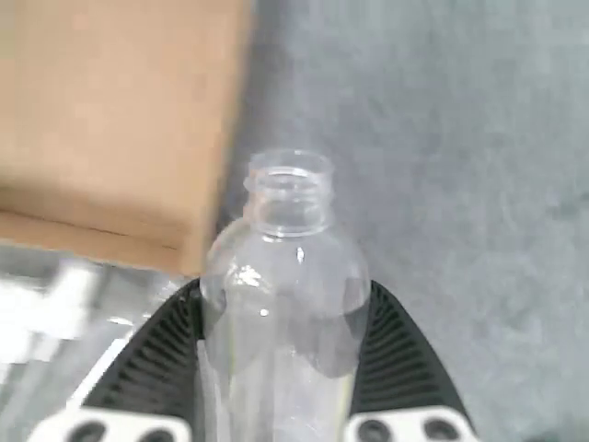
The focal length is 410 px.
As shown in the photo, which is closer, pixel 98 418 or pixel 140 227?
pixel 98 418

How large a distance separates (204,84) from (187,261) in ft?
0.336

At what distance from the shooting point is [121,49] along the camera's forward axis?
231mm

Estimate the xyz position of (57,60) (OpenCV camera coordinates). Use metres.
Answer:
(-0.134, -0.088, 0.226)

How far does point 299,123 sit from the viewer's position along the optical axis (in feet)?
0.818

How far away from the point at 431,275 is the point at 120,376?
22.7 cm

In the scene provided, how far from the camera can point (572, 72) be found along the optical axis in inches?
10.83

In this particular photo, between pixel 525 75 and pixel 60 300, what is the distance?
0.313 meters

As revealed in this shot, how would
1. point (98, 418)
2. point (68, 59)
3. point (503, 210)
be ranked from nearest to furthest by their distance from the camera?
1. point (98, 418)
2. point (68, 59)
3. point (503, 210)

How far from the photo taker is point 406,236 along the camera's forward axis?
0.887ft

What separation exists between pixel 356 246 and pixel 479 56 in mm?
143

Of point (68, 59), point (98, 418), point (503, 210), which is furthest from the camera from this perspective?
point (503, 210)

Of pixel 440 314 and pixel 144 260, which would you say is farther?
pixel 440 314

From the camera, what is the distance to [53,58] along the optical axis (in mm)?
226

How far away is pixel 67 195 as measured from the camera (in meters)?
0.235

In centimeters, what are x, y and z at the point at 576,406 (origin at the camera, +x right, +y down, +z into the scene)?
(20.7, 13.9, 31.3)

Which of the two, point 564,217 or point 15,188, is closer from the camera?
point 15,188

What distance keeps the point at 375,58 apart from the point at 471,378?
0.744 ft

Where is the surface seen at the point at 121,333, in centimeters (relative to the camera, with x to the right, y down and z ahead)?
(-10.8, 6.6, 24.6)

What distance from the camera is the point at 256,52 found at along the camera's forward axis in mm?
240

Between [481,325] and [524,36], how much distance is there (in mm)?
193

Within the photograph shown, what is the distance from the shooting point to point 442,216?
0.894 feet

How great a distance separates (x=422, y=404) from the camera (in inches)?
3.28
